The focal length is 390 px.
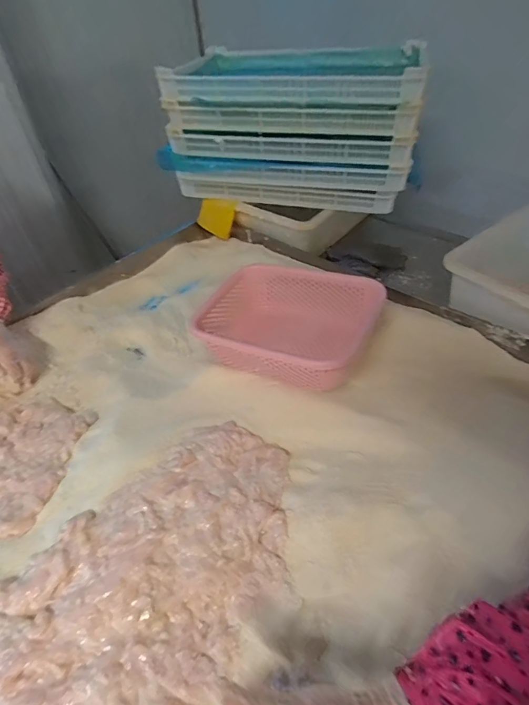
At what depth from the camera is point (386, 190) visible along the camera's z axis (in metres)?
0.94

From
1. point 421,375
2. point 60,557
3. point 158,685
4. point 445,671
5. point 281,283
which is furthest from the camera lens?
point 281,283

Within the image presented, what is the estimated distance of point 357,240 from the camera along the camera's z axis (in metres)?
1.11

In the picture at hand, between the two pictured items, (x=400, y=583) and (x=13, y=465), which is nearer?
(x=400, y=583)

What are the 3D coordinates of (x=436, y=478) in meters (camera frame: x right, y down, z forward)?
(0.266, 0.195, 0.609)

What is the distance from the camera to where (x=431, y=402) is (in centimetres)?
72.1

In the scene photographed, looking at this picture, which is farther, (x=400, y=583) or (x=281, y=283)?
(x=281, y=283)

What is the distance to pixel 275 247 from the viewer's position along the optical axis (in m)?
1.07

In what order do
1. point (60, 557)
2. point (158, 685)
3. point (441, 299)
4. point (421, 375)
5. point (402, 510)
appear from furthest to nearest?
point (441, 299), point (421, 375), point (402, 510), point (60, 557), point (158, 685)

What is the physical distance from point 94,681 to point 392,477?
0.45 metres

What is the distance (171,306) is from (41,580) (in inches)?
25.51

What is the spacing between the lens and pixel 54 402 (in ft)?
2.44

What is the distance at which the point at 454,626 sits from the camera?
1.155ft

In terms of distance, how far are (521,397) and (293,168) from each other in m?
0.71

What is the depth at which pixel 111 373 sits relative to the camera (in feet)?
2.62

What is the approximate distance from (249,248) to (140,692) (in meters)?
0.94

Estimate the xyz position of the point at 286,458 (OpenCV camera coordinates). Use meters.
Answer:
(0.035, 0.170, 0.632)

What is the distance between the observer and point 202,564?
0.50 m

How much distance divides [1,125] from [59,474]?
131.2 centimetres

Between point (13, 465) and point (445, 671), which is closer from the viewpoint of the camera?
point (445, 671)

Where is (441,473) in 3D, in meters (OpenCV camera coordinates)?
(0.277, 0.189, 0.615)

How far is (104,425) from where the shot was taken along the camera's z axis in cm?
66.9

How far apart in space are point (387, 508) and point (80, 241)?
1.67 m
